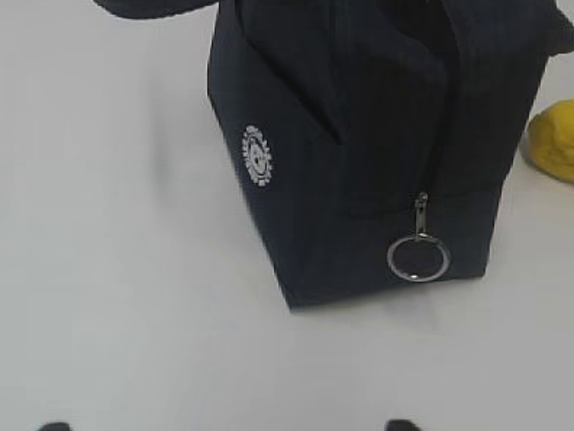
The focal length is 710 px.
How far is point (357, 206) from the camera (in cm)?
35.0
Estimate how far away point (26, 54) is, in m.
0.574
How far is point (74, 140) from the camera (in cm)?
51.5
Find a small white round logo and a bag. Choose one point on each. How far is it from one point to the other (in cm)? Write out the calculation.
Small white round logo: pixel (258, 158), depth ~ 41.3 cm
Bag: pixel (374, 83), depth ~ 30.5 cm
Offset in the image plane ~ 4.4 cm
Depth offset = 41.3 - 30.5 = 10.8 cm
Distance = sqrt(offset in the image plane**2 + depth offset**2) = sqrt(4.4**2 + 10.8**2) = 11.7 cm
